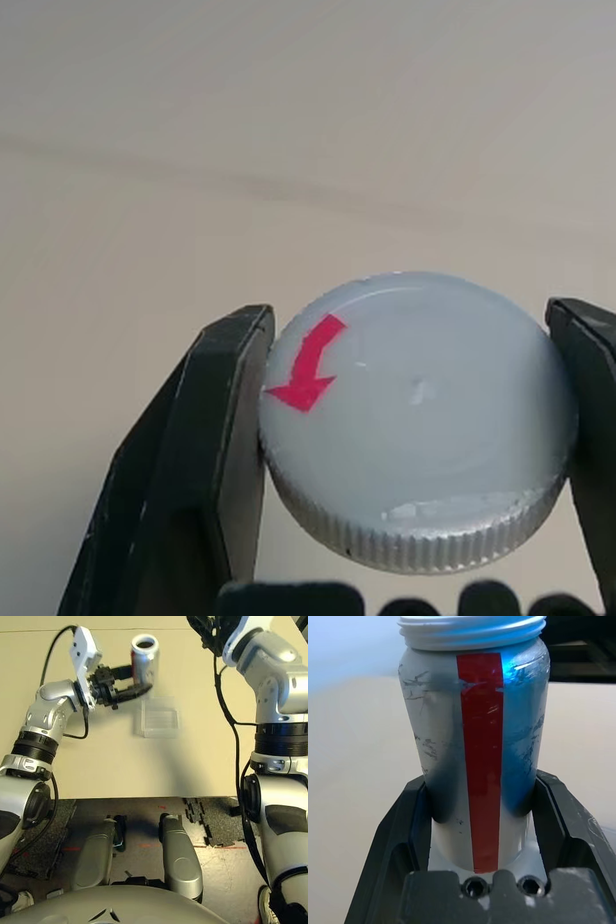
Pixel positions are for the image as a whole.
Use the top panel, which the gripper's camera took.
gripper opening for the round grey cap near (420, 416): 5 cm
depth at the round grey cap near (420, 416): 10 cm
